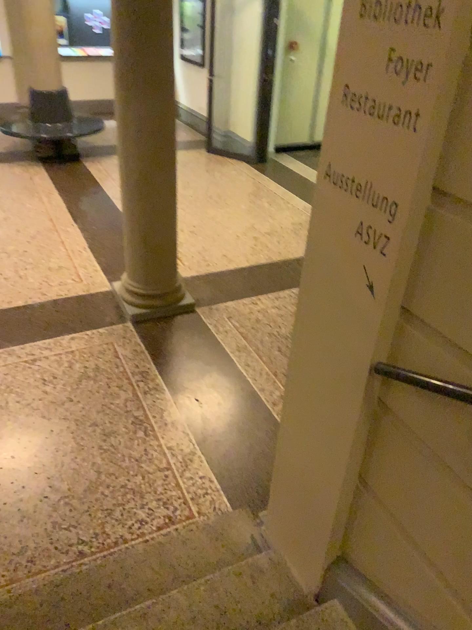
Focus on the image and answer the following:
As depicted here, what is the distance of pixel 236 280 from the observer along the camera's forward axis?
4547 mm

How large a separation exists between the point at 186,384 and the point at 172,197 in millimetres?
1336

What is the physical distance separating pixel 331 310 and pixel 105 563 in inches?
61.6

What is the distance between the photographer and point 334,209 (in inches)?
53.4

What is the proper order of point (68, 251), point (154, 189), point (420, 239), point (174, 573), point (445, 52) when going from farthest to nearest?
point (68, 251) → point (154, 189) → point (174, 573) → point (420, 239) → point (445, 52)

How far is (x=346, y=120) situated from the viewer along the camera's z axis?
1.26m

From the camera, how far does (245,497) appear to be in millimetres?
2654

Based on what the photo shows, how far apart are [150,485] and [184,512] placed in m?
0.25

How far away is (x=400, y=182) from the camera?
1147 mm

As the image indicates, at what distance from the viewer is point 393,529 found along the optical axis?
149 centimetres

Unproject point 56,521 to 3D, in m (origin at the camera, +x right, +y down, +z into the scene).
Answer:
(-0.85, 1.02, 2.49)

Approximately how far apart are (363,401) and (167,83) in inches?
103

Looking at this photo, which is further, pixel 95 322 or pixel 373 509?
pixel 95 322

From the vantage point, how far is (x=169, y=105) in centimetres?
337

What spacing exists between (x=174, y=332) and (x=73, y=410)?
1.02 m

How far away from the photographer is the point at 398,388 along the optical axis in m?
1.37

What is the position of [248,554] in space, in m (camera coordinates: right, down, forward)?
(0.05, 1.01, 2.14)

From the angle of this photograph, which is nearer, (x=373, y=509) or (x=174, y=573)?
(x=373, y=509)

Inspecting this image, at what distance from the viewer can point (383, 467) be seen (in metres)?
1.49

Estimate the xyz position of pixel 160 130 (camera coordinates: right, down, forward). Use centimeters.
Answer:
(-49, -116, 343)

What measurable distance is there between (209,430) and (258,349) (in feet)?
2.80

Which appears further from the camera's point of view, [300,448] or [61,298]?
[61,298]

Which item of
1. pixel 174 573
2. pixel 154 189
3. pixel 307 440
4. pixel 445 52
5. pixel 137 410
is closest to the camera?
pixel 445 52
